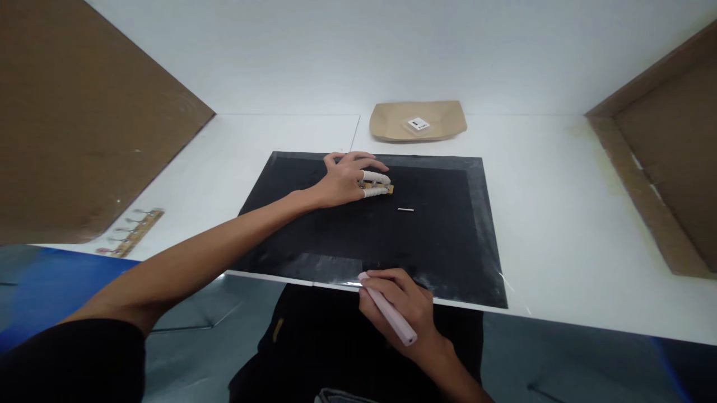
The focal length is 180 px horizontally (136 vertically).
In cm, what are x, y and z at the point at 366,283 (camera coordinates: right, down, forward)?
(0.5, 13.7, 22.1)

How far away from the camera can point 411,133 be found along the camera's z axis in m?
0.38

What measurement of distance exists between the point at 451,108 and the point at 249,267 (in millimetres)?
548

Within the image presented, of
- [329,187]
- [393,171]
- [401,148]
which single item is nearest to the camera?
[329,187]

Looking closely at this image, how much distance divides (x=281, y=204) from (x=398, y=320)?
0.734 feet

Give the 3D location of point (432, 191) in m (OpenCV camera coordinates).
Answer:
(0.127, -0.021, 0.320)

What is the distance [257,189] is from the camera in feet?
1.18

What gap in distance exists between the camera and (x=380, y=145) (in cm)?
40.3

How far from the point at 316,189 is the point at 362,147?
20.8 cm

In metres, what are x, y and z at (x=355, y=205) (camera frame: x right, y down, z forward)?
(-0.013, 0.012, 0.320)

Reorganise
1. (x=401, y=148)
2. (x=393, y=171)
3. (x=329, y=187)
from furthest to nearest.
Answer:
(x=401, y=148) → (x=393, y=171) → (x=329, y=187)

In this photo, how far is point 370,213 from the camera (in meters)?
0.31

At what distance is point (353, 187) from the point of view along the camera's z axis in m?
0.26

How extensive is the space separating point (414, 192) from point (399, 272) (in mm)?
179

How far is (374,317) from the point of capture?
0.672 feet

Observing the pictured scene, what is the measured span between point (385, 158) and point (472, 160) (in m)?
0.17

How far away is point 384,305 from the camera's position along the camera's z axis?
20.1cm

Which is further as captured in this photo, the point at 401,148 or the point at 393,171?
the point at 401,148

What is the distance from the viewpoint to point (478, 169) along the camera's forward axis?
1.091 feet

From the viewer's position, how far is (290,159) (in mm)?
388

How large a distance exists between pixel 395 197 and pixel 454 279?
0.19 metres
